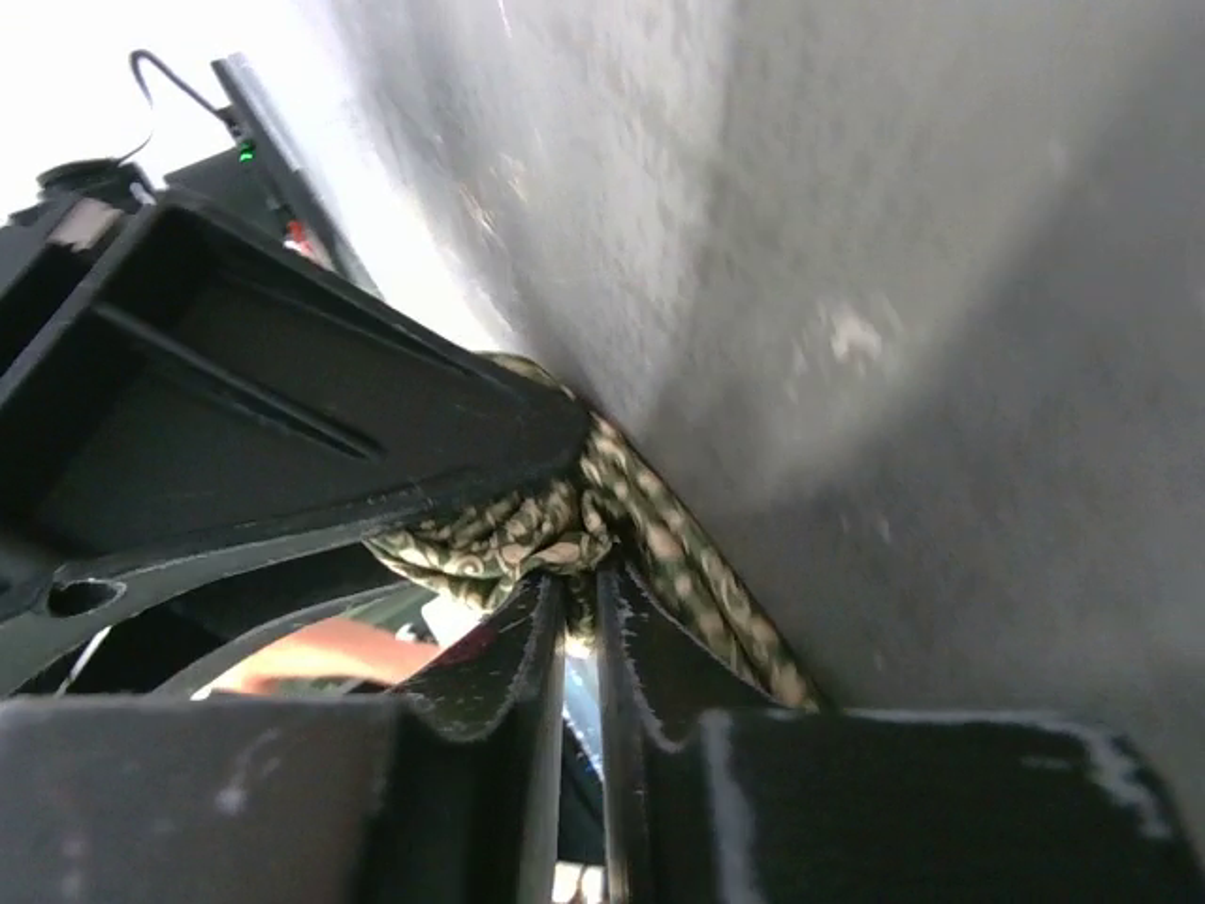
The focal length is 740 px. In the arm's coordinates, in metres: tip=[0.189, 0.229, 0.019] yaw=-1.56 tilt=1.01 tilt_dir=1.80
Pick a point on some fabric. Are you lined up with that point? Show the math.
Fabric: pixel (558, 528)
Going straight down, the gripper lands at: (629, 531)
Error right in the picture ≈ 0.000 m
Error up in the picture ≈ 0.020 m
Picture right, in the arm's axes = (cos(yaw), sin(yaw)) = (cos(-1.56), sin(-1.56)) = (0.011, -1.000)
Picture up, in the arm's axes = (-sin(yaw), cos(yaw)) = (1.000, 0.011)
Move = error right * picture right + error up * picture up = 0.000 * (0.011, -1.000) + 0.020 * (1.000, 0.011) = (0.020, 0.000) m
New position = tip + move = (0.189, 0.229) + (0.020, 0.000) = (0.209, 0.229) m
Distance to move = sqrt(0.020^2 + 0.000^2) = 0.02000 m
Lined up (within 0.02 m)? 0.02000 >= 0.02, so no
